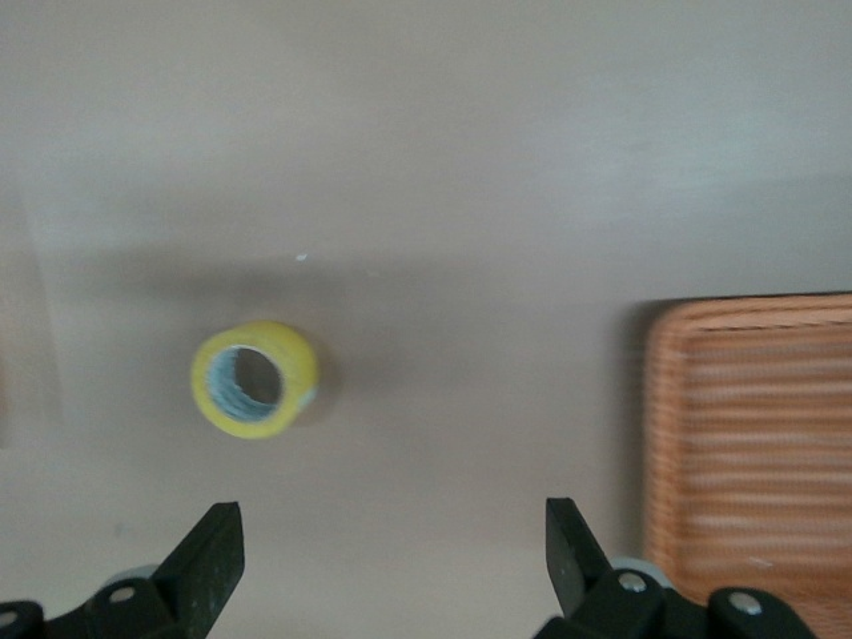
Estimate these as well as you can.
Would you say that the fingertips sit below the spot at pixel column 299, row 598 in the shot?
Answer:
no
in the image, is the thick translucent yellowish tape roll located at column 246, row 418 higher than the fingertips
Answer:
yes
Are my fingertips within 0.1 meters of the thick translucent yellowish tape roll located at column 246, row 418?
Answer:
no
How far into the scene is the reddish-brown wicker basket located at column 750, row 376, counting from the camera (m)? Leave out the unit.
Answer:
0.456
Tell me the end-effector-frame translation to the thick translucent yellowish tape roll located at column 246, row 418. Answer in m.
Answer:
left: 0.161, down: 0.071, forward: 0.325
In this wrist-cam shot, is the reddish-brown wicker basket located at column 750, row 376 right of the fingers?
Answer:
yes
